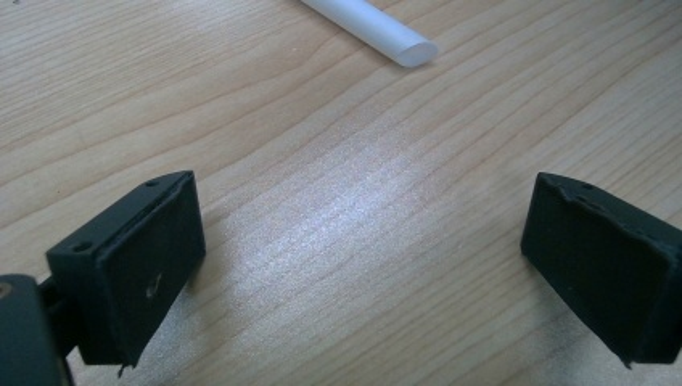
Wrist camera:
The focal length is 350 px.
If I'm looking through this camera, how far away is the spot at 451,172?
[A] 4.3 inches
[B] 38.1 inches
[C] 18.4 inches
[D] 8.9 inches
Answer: A
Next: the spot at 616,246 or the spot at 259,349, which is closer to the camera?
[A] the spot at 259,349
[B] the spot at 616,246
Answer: B
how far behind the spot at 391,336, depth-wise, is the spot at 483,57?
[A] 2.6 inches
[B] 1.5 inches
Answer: B
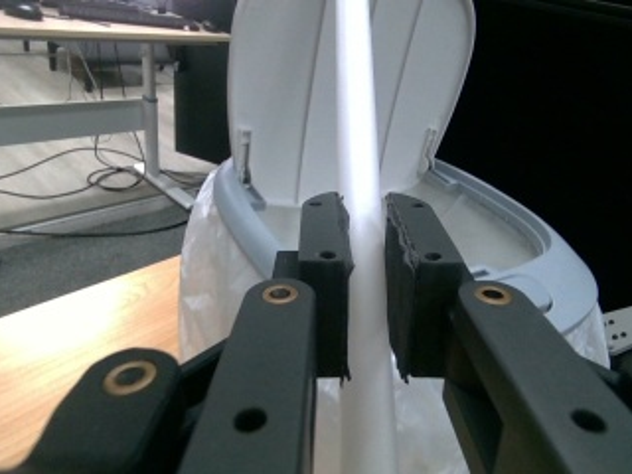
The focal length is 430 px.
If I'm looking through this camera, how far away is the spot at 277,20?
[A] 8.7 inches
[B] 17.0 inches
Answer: A
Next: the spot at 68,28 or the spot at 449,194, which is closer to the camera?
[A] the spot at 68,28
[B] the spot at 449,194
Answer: B
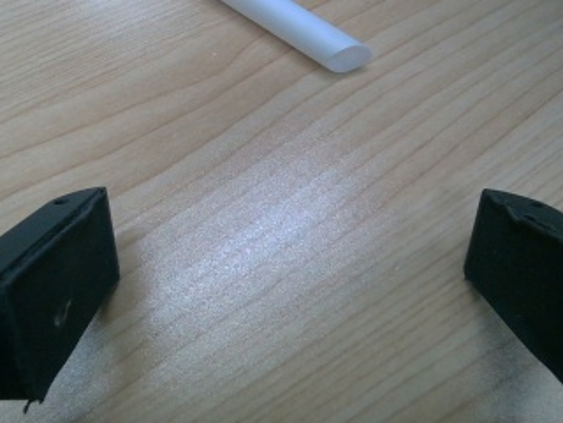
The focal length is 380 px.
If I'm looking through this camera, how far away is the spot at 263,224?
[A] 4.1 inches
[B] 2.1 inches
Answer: A
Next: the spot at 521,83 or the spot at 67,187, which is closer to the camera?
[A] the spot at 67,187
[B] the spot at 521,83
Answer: A
